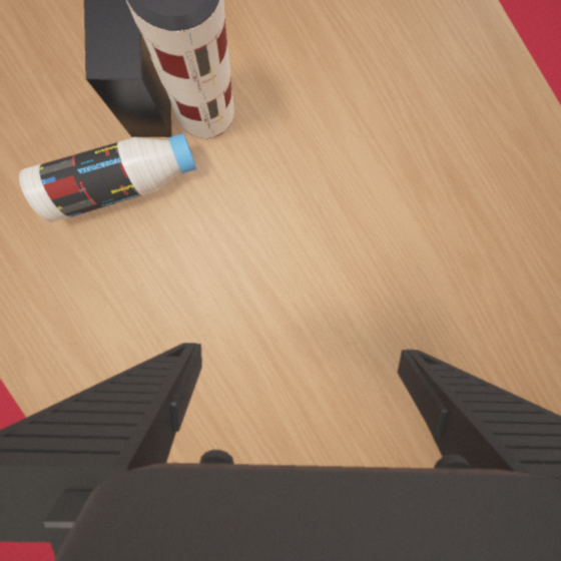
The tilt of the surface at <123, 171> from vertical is 65°.
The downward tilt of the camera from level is 85°.
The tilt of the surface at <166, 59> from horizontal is 90°.
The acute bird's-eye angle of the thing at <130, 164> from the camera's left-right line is 19°.
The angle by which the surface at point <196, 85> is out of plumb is 0°.
